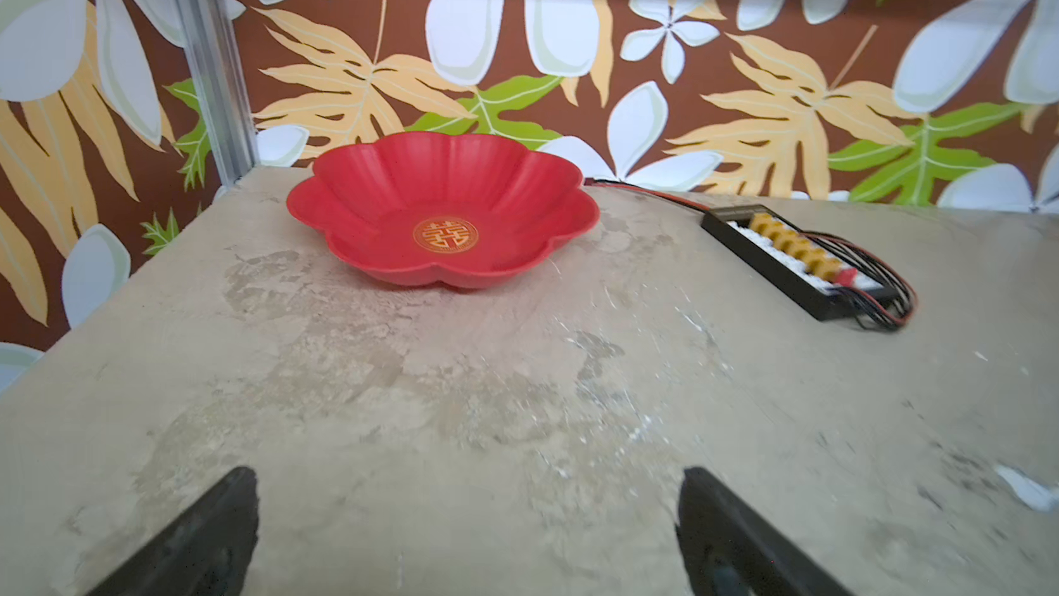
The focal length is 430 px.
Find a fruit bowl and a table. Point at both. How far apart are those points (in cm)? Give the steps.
Fruit bowl: at (441, 219), depth: about 42.1 cm
Table: at (455, 390), depth: about 25.7 cm
Difference across the image: about 10.9 cm
Depth difference = 42.1 - 25.7 = 16.4 cm
Distance = sqrt(difference across the image^2 + depth difference^2) = sqrt(10.9^2 + 16.4^2) = 19.7 cm
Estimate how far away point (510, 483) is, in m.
0.214
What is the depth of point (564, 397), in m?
0.256
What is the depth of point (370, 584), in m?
0.177
